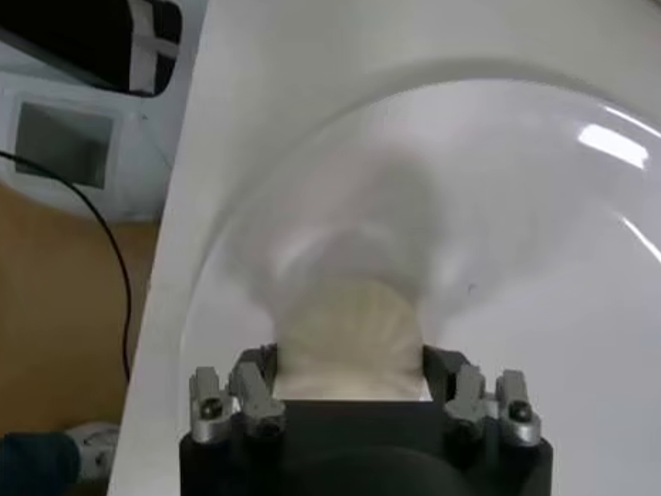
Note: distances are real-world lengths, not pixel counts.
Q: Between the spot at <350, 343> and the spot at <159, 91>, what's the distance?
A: about 0.714 m
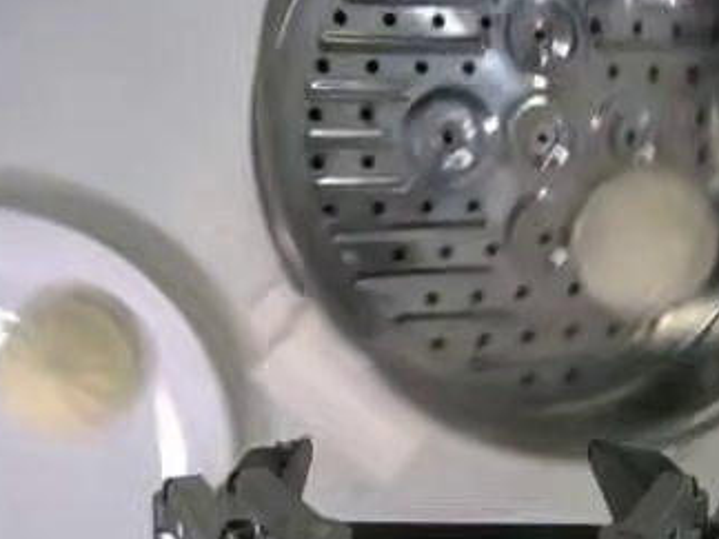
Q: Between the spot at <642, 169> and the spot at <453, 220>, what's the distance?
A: about 0.105 m
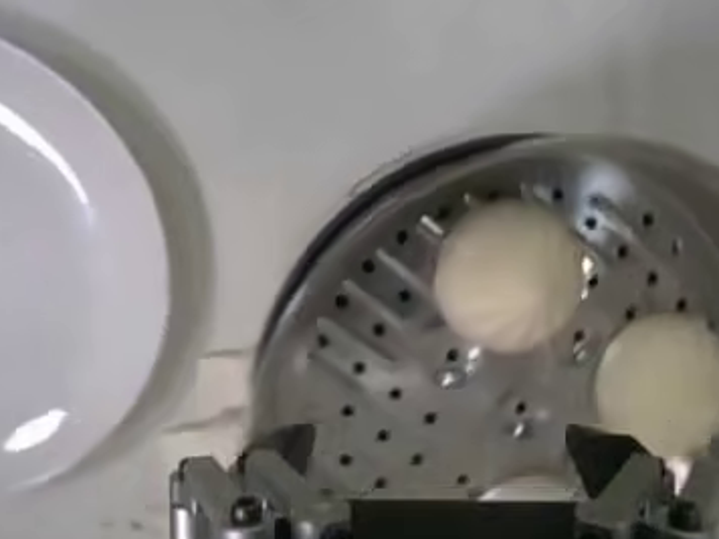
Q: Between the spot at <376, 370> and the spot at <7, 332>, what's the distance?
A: about 0.280 m
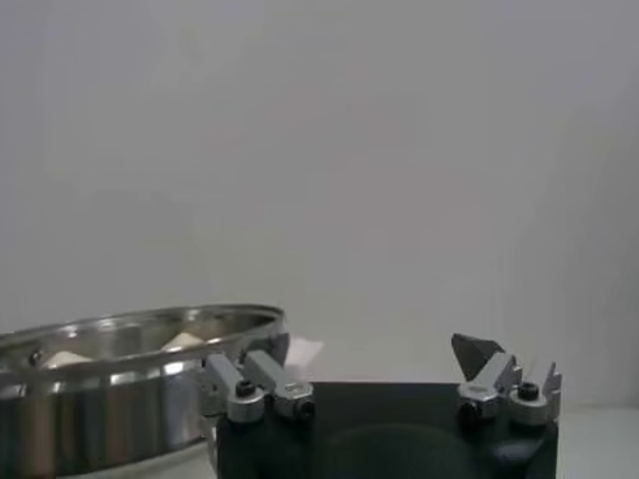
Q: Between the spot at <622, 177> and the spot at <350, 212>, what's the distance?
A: about 0.412 m
